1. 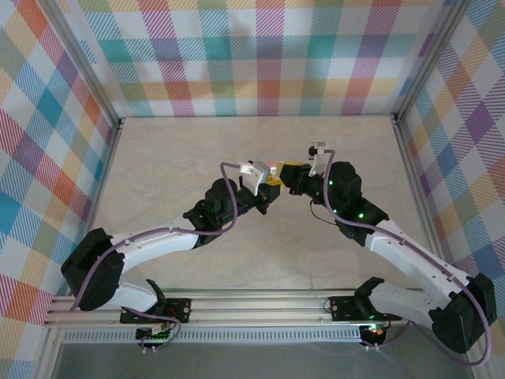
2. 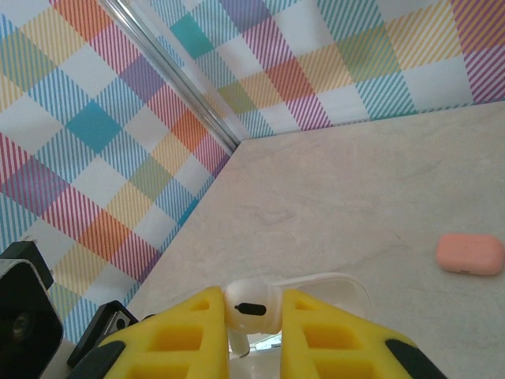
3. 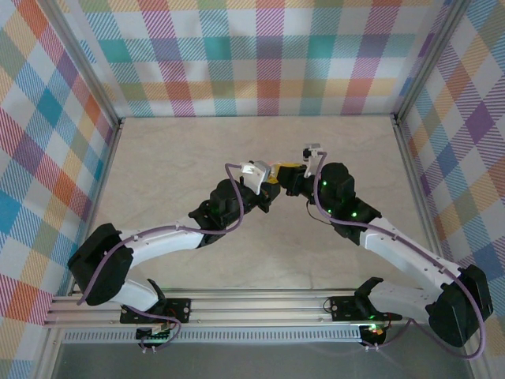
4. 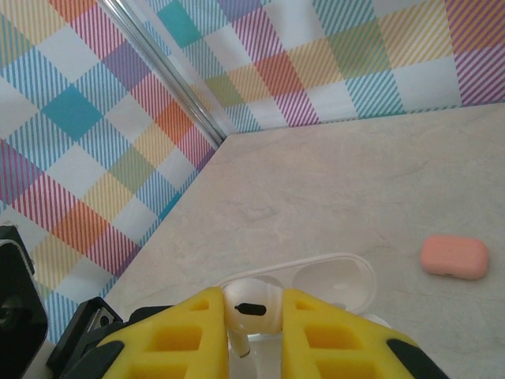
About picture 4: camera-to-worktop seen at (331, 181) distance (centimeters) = 52.3
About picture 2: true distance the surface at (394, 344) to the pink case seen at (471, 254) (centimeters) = 33.8
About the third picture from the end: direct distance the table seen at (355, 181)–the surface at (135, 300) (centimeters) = 52.3
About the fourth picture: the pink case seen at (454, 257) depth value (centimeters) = 31.9
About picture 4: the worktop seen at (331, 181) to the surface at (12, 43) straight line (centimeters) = 64.2
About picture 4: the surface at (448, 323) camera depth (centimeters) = 30.0
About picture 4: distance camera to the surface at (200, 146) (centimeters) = 89.3
